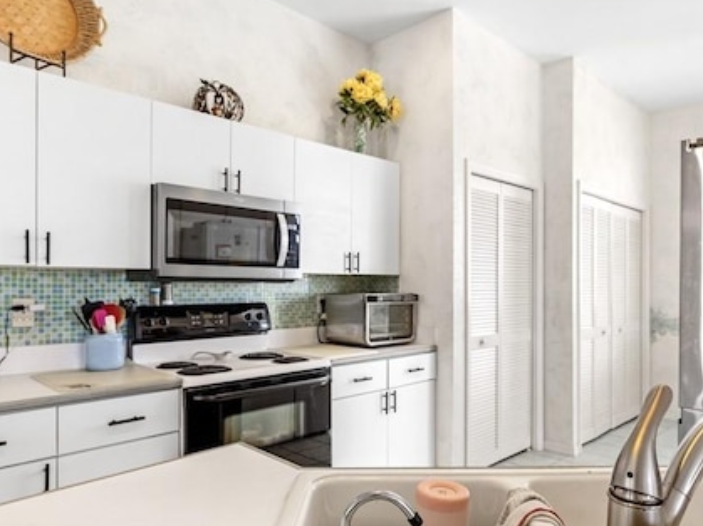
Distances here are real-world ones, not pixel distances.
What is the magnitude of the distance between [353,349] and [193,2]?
2100mm

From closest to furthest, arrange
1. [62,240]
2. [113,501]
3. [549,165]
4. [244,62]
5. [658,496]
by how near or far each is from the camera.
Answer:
[658,496] → [113,501] → [62,240] → [244,62] → [549,165]

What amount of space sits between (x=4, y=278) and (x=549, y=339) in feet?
11.4

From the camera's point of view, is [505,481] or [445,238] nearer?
[505,481]

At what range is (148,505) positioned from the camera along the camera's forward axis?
0.90 m

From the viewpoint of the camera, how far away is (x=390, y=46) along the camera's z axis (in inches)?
146

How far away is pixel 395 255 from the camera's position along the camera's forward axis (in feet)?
11.5

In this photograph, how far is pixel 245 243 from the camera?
2.75 metres

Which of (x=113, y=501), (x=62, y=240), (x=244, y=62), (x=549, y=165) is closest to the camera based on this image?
(x=113, y=501)

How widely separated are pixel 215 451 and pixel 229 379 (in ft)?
3.60

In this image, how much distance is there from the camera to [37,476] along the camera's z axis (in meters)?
1.82

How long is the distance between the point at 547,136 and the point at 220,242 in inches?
109

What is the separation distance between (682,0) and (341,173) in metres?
2.34

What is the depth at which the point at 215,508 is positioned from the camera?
878 mm

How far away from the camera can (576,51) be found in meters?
3.89

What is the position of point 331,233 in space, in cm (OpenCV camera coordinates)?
(-11, -17, 317)

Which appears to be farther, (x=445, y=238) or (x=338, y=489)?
(x=445, y=238)

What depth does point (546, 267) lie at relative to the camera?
13.2 feet

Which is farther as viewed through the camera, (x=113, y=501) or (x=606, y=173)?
(x=606, y=173)

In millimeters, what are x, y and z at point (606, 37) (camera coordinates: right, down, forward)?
(1797, -1576, 3683)

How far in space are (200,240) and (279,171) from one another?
63 centimetres

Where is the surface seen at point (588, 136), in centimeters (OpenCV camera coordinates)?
(191, -101, 418)

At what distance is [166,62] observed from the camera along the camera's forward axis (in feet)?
9.47
